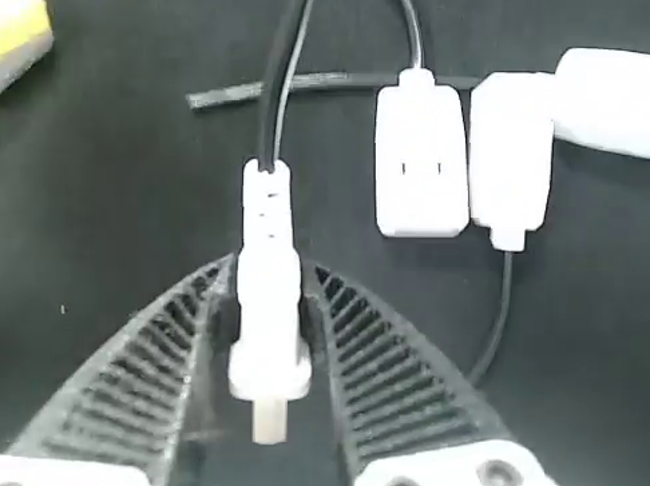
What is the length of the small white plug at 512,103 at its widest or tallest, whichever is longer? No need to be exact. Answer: Approx. 0.06 m.
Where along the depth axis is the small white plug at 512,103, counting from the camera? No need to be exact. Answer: Approx. 0.20 m.
